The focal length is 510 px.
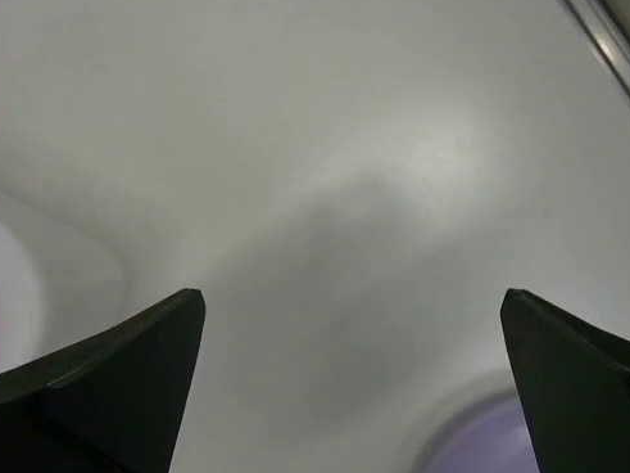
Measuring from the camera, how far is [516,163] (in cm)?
32.6

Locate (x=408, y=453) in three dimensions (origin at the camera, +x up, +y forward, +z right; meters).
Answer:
(-0.150, 0.348, 0.065)

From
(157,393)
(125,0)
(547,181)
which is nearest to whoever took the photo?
(157,393)

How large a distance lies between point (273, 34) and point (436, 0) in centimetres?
11.2

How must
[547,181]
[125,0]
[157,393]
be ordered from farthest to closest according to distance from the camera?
[125,0] → [547,181] → [157,393]

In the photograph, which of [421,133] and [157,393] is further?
[421,133]

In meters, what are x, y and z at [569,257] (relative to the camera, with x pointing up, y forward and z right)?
(-0.014, 0.325, 0.171)

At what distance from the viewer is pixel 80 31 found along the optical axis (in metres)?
0.360

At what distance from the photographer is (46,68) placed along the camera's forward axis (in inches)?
14.35

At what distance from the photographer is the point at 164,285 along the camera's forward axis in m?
0.363

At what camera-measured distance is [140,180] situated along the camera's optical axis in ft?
1.182

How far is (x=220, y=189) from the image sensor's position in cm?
35.3

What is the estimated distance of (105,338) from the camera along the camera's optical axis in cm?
10.7

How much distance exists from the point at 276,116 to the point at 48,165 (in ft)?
0.543

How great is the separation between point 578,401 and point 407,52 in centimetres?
28.3

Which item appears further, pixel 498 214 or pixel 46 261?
pixel 46 261

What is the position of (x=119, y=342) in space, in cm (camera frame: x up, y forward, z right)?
(-2.1, 10.3, -3.8)

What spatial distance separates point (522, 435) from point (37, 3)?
449mm

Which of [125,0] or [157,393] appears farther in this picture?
[125,0]

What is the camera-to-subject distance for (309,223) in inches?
13.65

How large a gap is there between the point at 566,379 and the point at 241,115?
0.291 m

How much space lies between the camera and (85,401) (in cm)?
8.9

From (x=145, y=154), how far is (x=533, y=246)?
27.2 cm
